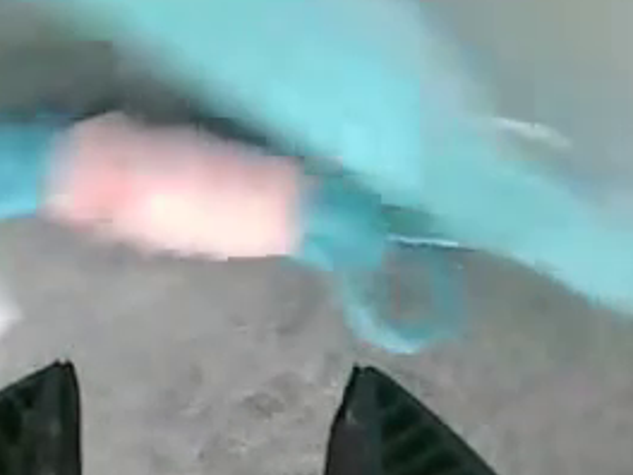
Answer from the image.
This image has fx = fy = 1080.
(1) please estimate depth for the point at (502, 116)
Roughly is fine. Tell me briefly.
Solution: Estimated at 15 cm.
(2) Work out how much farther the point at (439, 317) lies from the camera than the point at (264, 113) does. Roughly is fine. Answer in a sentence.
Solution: Depth difference is 2 cm.
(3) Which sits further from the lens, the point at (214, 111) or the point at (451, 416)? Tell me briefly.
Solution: The point at (451, 416), I'd say.
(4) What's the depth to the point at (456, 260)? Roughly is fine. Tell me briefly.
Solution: Maybe 16 cm.
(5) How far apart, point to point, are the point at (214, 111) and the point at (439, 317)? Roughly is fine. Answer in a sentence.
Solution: My estimate is 5 cm.
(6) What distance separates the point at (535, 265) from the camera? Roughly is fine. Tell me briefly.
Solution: About 16 cm.
